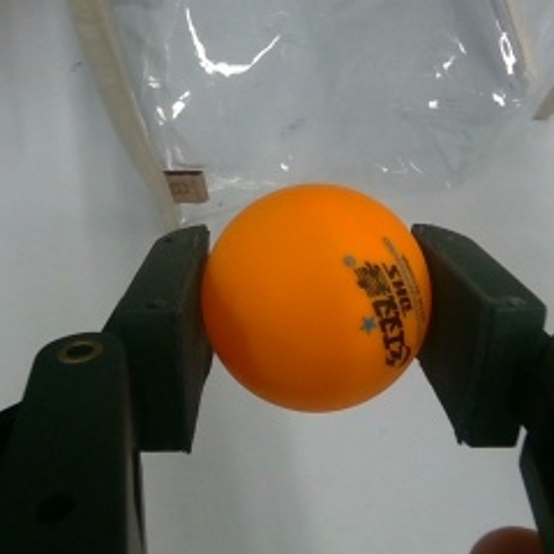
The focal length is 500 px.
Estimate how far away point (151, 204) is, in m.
0.282
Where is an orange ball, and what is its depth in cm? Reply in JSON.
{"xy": [315, 296], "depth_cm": 8.4}
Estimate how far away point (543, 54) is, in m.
0.287
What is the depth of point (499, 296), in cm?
7.7
